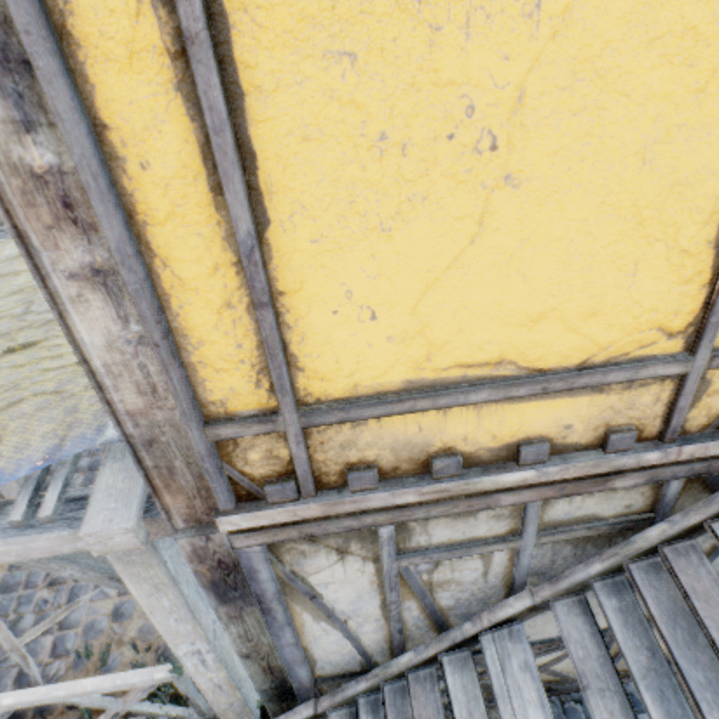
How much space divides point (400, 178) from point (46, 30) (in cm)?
99

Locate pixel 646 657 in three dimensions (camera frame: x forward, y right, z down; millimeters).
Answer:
(2802, 1466, 1511)

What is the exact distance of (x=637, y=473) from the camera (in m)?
2.76

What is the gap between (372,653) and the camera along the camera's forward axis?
151 inches

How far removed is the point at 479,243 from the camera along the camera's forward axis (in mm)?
1922

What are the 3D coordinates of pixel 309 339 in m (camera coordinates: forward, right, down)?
(2.12, -0.18, -0.08)

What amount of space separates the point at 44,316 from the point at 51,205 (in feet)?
8.89

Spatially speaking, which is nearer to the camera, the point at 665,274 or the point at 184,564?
the point at 665,274

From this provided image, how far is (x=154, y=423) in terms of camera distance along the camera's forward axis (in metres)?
2.31

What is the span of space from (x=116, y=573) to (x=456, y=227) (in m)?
2.73

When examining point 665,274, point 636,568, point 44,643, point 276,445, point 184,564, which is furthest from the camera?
point 44,643

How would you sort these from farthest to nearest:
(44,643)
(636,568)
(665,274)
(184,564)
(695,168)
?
(44,643) → (184,564) → (636,568) → (665,274) → (695,168)

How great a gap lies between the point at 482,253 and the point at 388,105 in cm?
61

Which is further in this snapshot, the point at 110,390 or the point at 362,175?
the point at 110,390

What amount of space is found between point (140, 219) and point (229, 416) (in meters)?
0.89

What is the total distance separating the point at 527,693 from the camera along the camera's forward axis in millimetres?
3095

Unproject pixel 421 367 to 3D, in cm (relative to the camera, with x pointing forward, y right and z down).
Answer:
(226, 26, 3)

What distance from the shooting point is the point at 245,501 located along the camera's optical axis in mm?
2696

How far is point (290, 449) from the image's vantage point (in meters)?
2.45

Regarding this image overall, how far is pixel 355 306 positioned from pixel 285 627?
227cm

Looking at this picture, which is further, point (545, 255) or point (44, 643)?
point (44, 643)

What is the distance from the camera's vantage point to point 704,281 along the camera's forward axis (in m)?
2.12

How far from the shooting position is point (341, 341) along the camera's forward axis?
7.01ft
